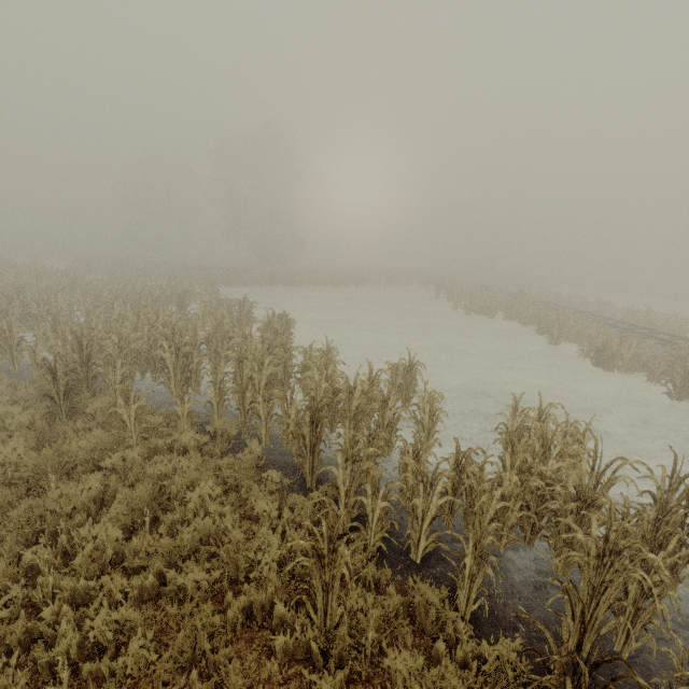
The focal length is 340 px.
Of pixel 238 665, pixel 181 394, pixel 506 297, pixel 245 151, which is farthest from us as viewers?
pixel 245 151

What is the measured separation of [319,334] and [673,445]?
1418 centimetres

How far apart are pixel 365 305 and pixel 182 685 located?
86.0 feet

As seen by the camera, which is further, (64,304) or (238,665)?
(64,304)

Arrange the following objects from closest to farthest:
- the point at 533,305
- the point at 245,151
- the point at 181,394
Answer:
the point at 181,394, the point at 533,305, the point at 245,151

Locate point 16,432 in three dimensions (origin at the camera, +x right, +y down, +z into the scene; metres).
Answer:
(-6.95, 1.86, 7.31)

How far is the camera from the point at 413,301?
32031 millimetres

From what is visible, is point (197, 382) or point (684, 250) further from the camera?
point (684, 250)

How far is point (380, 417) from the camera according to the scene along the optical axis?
7234 millimetres

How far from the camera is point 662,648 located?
131 inches

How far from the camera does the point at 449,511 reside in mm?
5680

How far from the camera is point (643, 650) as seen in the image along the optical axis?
4.09 meters

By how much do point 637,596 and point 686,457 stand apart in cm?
714

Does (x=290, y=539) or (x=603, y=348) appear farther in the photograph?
(x=603, y=348)

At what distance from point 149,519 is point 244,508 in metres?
1.43

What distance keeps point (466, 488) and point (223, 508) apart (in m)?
3.89

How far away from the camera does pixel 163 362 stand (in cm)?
920

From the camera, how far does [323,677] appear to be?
3438 mm

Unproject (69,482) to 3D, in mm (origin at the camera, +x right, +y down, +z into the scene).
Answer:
(-4635, 2331, 5805)

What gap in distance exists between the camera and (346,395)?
7.38 meters

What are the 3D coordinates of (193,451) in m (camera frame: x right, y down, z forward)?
(-2.98, 2.11, 6.79)
